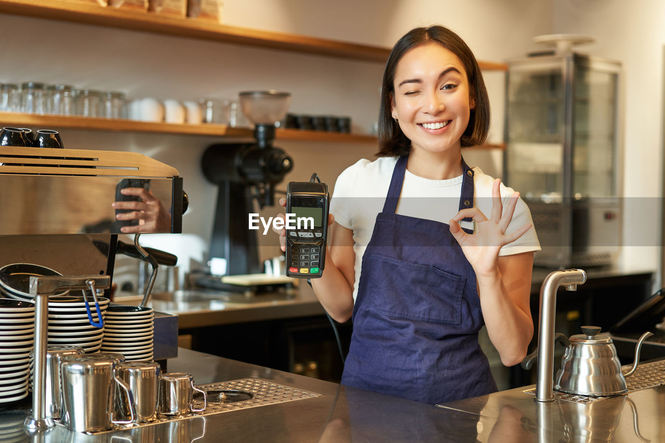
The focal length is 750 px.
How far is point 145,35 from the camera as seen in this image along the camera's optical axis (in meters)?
3.12

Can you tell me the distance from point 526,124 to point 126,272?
2483 mm

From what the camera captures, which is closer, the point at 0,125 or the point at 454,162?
the point at 454,162

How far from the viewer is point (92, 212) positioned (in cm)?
132

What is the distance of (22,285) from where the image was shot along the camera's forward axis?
1359 millimetres

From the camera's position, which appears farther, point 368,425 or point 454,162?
point 454,162

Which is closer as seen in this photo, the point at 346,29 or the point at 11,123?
the point at 11,123

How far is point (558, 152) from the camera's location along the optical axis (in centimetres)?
417

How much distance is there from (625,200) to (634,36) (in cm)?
98

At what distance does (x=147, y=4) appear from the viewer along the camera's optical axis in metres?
2.82

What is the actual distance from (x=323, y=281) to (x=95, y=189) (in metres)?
0.53

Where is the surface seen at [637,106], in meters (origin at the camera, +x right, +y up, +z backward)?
(1.82, 0.69, -4.45)

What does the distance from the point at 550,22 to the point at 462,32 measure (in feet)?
2.84

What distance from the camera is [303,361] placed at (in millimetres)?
2939

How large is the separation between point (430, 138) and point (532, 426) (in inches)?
24.9

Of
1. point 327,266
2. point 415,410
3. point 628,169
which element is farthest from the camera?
point 628,169

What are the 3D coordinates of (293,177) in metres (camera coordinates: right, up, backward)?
(-0.19, 0.22, -3.66)

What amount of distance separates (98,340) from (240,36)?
80.0 inches

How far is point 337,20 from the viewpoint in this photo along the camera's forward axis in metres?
3.81

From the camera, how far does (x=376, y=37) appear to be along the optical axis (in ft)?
13.0

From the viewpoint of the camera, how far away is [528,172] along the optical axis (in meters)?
4.37

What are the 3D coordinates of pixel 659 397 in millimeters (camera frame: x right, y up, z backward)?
(637, -343, -1455)

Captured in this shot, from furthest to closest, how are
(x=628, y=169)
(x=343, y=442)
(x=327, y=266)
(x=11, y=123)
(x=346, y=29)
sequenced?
(x=628, y=169) > (x=346, y=29) > (x=11, y=123) > (x=327, y=266) > (x=343, y=442)
